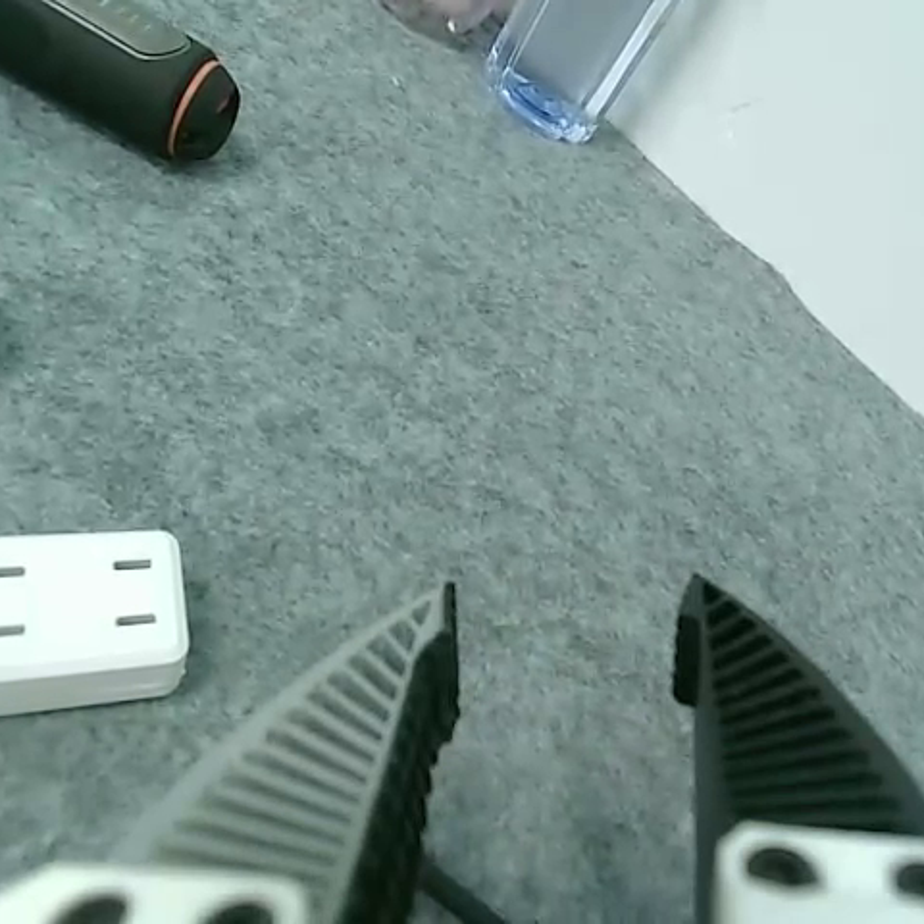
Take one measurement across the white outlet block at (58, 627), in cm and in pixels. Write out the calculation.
Physical size ~ 3.3 cm
Endpoints: (52, 533), (64, 706)
Apparent size = sqrt((64 - 52)**2 + (706 - 533)**2) = 173 px
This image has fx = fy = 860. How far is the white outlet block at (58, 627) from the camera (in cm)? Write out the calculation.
Depth = focal length * physical size / apparent size = 860 * 3.3 / 173 = 16.4 cm
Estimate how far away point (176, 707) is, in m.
0.18
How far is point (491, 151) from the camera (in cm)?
38.4
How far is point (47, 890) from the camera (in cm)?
7.2
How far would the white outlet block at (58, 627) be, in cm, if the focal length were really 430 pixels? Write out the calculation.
Depth = focal length * physical size / apparent size = 430 * 3.3 / 173 = 8.2 cm
